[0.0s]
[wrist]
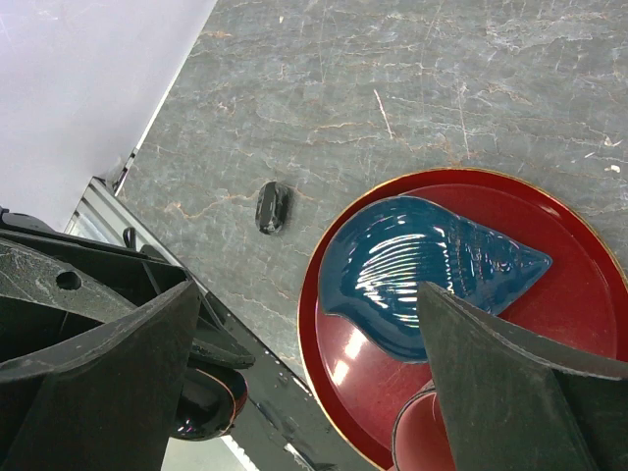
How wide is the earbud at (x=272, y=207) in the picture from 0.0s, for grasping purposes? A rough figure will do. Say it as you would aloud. four centimetres
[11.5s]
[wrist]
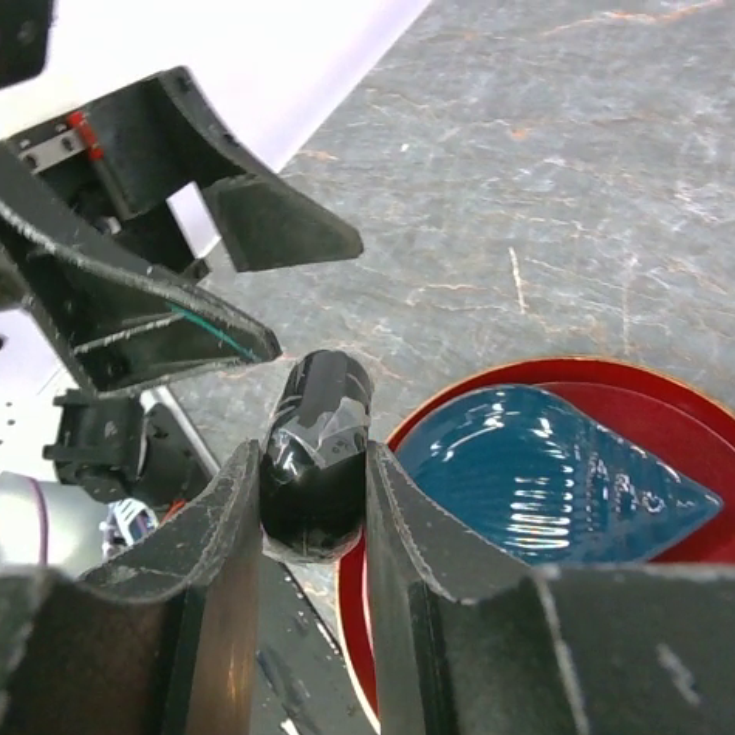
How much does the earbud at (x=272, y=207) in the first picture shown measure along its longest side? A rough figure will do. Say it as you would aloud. seven centimetres
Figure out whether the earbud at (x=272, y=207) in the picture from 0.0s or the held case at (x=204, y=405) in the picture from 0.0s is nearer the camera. the held case
